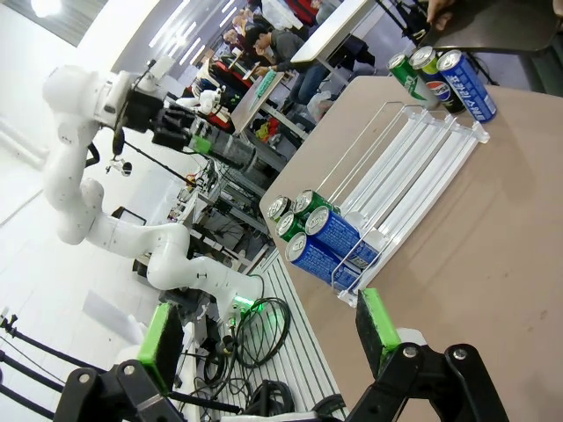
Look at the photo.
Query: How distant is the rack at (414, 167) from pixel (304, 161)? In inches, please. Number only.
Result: 19.4
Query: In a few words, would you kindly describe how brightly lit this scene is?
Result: Brightly lit indoors
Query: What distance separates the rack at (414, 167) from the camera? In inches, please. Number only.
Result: 22.2
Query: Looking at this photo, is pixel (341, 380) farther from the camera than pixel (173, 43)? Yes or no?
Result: no
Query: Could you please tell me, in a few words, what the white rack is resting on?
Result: A brown tabletop
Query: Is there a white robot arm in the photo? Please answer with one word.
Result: Yes
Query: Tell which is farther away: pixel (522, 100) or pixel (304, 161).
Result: pixel (304, 161)
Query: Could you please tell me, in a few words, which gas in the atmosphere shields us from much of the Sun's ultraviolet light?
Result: Ozone
